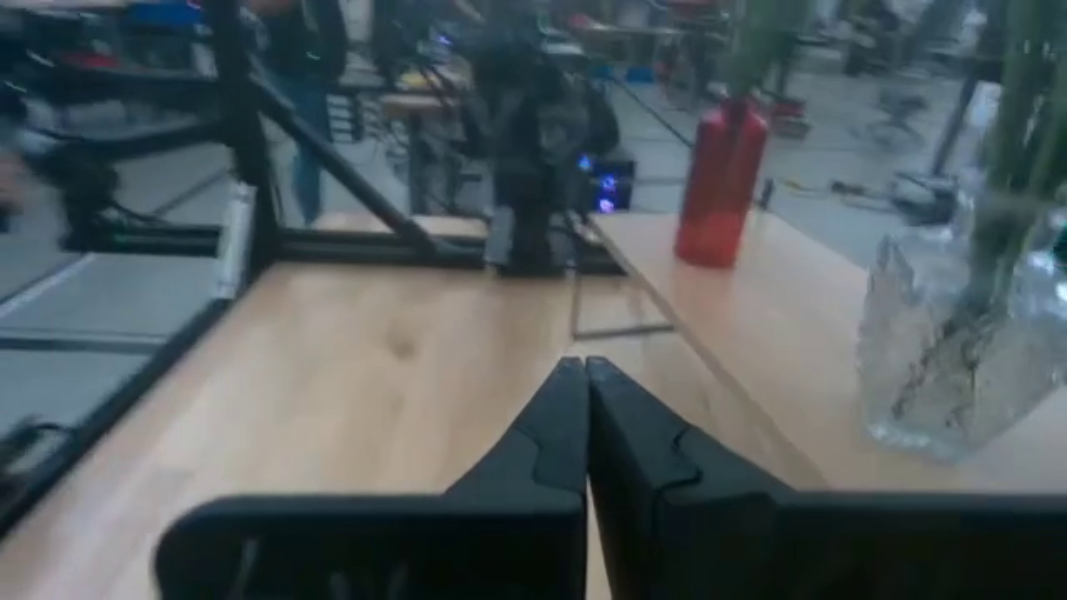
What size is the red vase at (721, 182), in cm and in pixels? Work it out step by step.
True span ≈ 12.7 cm
Endpoints: (705, 265), (738, 100)
Apparent span = √((738 − 705)² + (265 − 100)²) = 168 px
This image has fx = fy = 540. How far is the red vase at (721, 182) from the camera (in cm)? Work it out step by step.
Depth = focal length × true span / apparent span = 540 × 12.7 / 168 = 40.8 cm
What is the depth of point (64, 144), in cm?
66.3
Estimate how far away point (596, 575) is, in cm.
35.7
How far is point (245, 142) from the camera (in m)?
0.659
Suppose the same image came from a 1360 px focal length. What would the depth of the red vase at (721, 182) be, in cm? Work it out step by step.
Depth = focal length × true span / apparent span = 1360 × 12.7 / 168 = 102.8 cm
